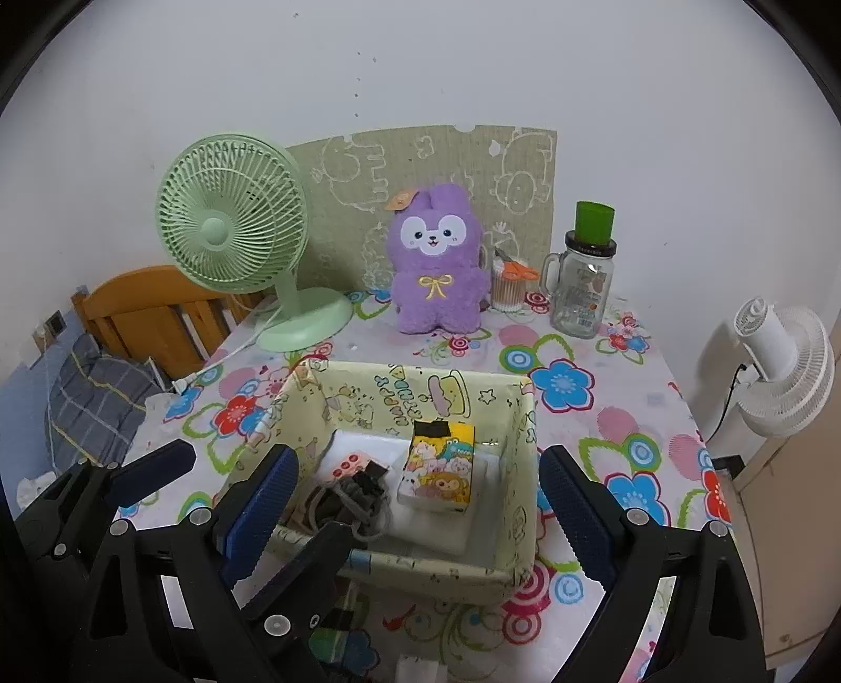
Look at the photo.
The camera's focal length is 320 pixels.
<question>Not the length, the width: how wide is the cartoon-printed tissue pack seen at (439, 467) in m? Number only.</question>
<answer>0.050</answer>
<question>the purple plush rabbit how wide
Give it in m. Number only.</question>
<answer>0.125</answer>
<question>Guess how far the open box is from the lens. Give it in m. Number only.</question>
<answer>0.195</answer>
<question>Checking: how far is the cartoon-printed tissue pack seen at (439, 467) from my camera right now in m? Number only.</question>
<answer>0.228</answer>
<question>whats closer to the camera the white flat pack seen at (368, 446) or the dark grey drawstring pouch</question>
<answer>dark grey drawstring pouch</answer>
